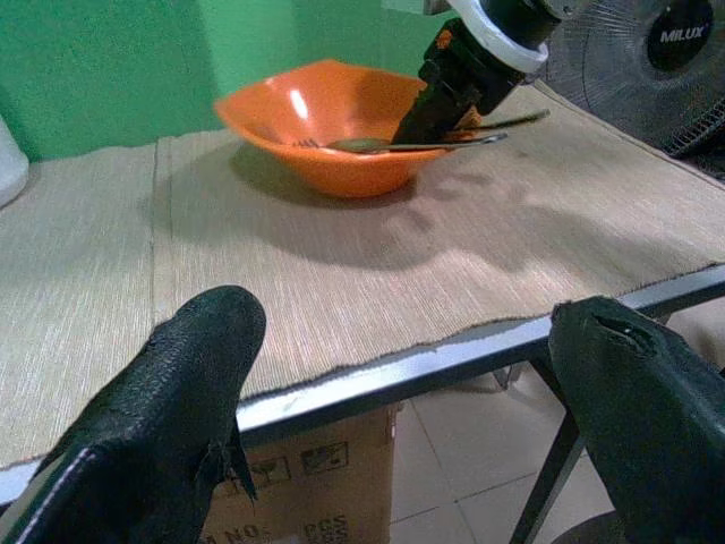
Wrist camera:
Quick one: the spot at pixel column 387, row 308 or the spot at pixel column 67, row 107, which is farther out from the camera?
the spot at pixel column 67, row 107
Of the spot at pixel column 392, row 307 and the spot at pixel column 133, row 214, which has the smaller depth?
the spot at pixel column 392, row 307
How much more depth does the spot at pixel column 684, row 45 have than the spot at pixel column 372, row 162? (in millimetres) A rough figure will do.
374 millimetres
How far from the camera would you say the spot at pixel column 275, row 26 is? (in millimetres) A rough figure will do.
404 millimetres
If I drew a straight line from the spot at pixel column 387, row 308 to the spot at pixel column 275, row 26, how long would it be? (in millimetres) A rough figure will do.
293 millimetres
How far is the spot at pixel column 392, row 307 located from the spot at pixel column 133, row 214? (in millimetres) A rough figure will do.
206 millimetres
